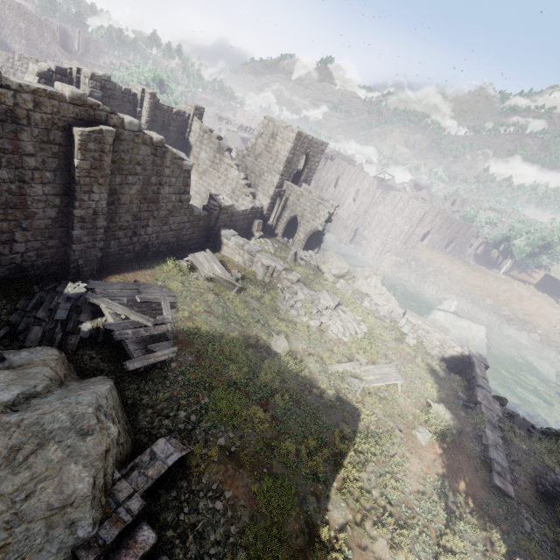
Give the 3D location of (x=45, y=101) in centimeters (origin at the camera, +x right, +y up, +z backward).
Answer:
(-752, 573, -896)

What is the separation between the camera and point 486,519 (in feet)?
31.1

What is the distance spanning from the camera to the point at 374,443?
10242 mm

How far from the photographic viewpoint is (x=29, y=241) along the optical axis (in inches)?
428

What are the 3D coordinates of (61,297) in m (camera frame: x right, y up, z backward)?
(-8.39, -0.69, -10.77)

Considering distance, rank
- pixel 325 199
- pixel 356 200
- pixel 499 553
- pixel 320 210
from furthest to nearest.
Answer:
pixel 356 200 → pixel 325 199 → pixel 320 210 → pixel 499 553

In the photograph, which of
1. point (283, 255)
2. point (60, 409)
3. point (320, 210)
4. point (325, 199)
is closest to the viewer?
point (60, 409)

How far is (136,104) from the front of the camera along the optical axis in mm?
20422

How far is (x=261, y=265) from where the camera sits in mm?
18688

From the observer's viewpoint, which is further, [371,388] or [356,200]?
[356,200]

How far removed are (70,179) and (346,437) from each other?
14.4m

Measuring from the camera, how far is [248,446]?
8.91 meters

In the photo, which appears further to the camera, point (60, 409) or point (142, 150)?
point (142, 150)

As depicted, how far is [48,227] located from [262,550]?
13.0 m

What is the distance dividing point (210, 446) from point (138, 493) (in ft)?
8.08

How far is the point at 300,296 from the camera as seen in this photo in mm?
17578

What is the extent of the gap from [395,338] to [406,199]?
117 feet

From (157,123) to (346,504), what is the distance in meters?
26.7

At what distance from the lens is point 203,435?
8750mm

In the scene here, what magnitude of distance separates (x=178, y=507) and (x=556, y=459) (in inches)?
669

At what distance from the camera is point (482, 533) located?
9.01m

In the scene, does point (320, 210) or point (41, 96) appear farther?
point (320, 210)

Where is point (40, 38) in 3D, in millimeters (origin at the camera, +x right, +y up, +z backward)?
(-50961, 51520, -59625)
